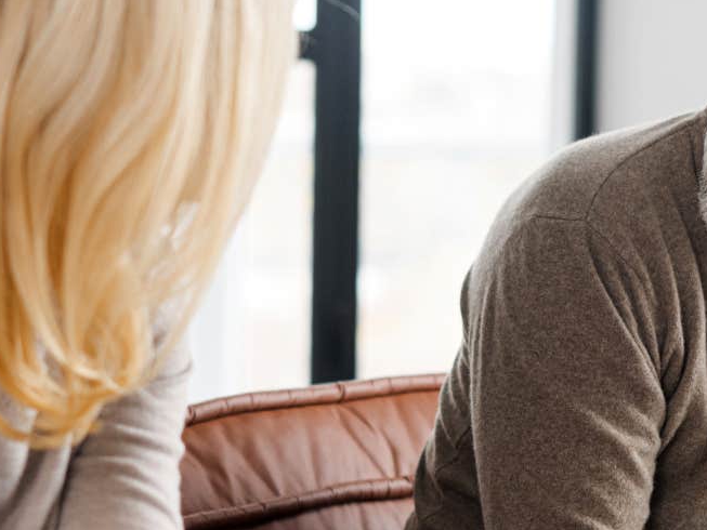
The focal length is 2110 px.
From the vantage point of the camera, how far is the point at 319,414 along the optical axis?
2344 millimetres

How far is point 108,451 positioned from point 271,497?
0.72 metres

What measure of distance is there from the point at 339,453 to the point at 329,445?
15mm

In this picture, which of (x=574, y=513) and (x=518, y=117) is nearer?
(x=574, y=513)

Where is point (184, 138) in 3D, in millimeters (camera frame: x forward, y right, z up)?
(1331, -106, 79)

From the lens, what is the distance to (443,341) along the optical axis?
4276 mm

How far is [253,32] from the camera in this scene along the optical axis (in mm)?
1362

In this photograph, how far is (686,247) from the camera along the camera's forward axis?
1.93m

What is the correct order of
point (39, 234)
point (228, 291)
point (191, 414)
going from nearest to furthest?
point (39, 234) → point (191, 414) → point (228, 291)

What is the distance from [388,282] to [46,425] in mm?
2728

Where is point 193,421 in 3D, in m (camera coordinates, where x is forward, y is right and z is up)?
(2.22, -0.17, -0.16)

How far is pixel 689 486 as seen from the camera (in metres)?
1.94

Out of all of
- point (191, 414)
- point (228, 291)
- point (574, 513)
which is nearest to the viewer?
point (574, 513)

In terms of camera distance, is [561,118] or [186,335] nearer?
[186,335]

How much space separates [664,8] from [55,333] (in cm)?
328

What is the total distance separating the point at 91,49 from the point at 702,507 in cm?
87

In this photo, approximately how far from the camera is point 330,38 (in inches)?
152

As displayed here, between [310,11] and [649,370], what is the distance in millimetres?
2100

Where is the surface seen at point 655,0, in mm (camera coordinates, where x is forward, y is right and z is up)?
(4470, 636, 557)

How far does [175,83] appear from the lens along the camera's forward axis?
1.32 meters

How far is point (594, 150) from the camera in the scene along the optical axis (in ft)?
6.62

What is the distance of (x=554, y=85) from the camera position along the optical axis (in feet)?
14.7

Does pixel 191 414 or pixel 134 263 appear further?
pixel 191 414
